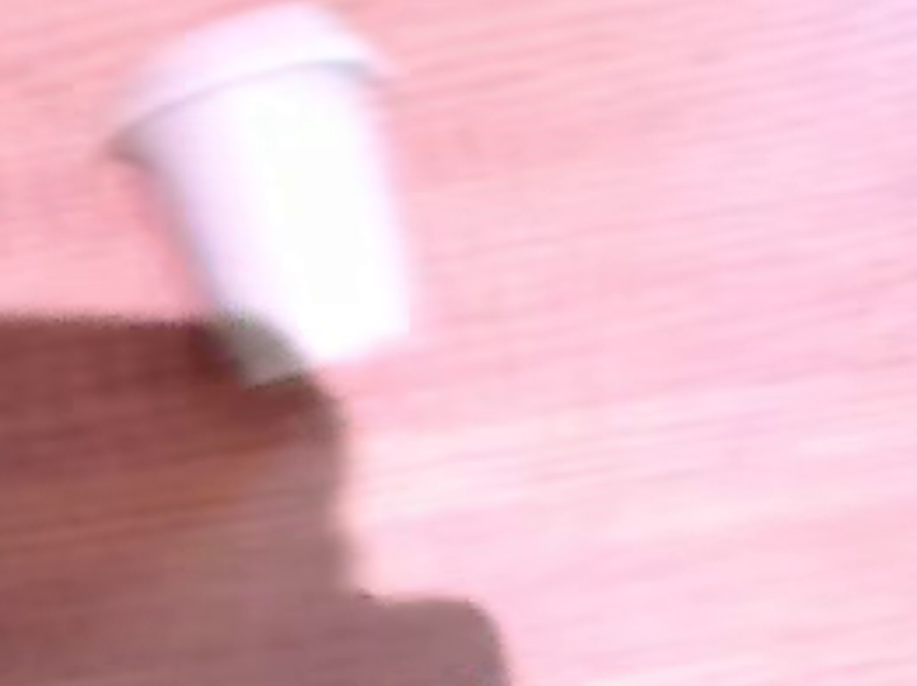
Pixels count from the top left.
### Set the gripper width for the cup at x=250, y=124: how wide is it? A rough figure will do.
Maybe 3 cm.

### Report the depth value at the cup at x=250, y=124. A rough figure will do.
20 cm, roughly.

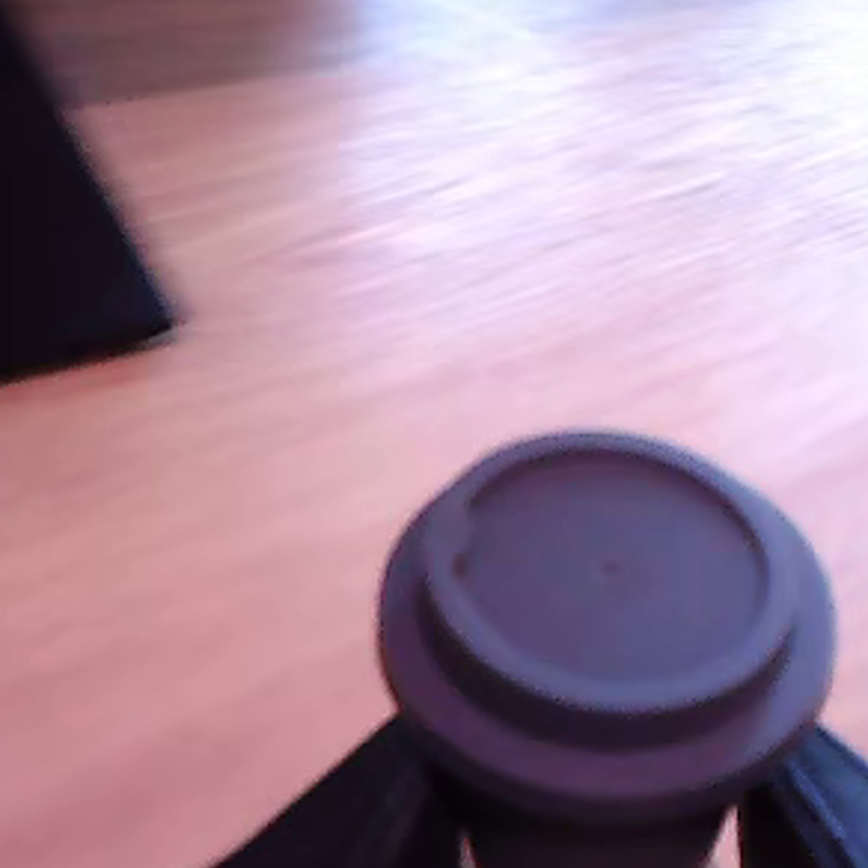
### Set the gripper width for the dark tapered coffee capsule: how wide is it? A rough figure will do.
Maybe 3 cm.

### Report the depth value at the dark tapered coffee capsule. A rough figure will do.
10 cm, roughly.

